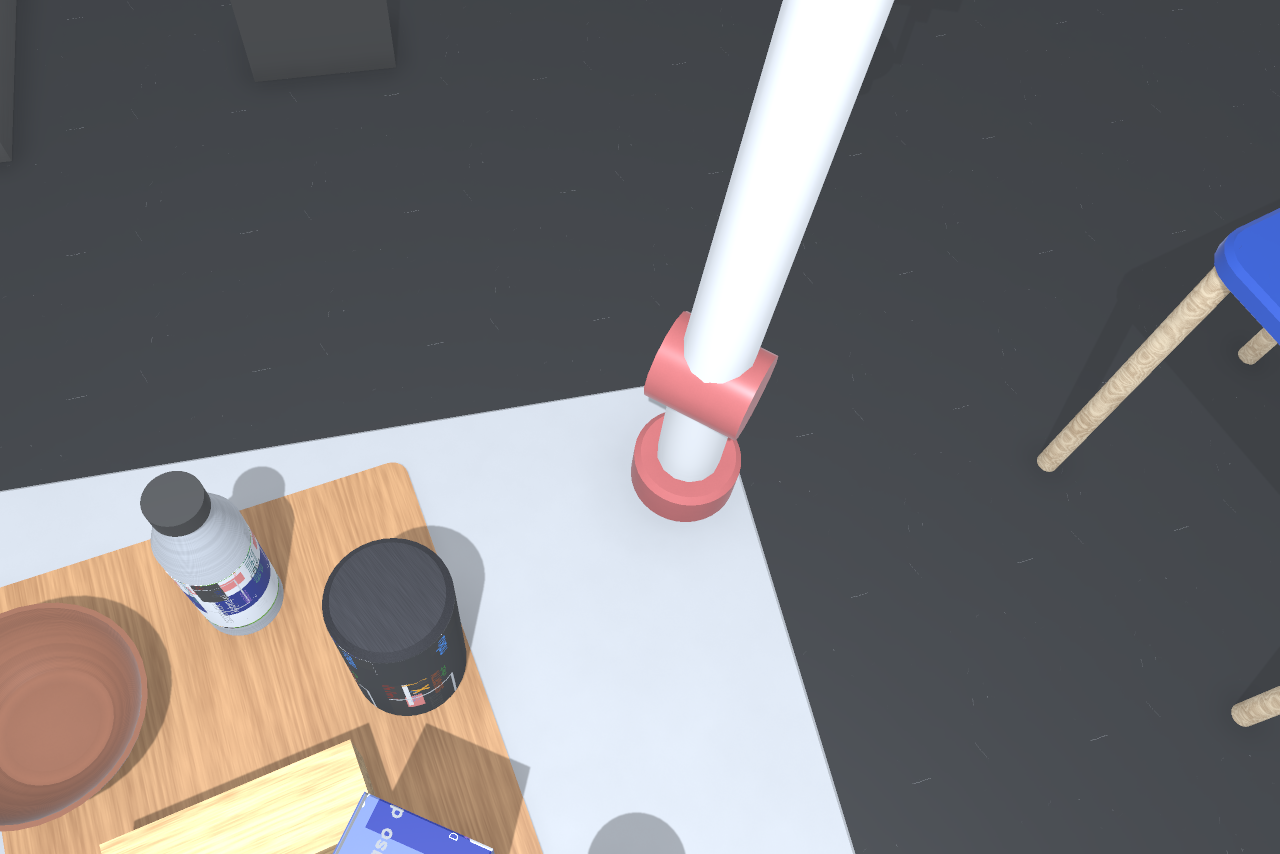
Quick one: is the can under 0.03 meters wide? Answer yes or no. no
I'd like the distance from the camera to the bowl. 0.621 meters
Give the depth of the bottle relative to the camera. 0.557 meters
